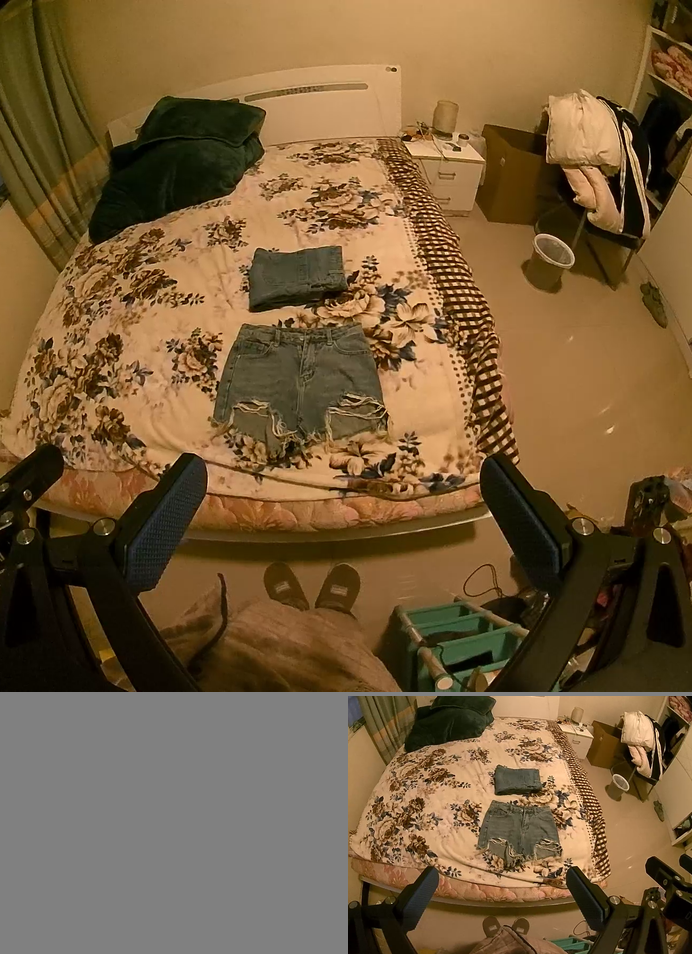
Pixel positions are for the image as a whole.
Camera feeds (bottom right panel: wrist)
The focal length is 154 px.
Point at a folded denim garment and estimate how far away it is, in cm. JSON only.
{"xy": [517, 780], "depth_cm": 89.7}
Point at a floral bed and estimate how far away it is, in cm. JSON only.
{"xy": [420, 807], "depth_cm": 87.6}
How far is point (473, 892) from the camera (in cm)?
68.3
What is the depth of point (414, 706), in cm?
139.0
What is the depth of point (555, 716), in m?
1.559
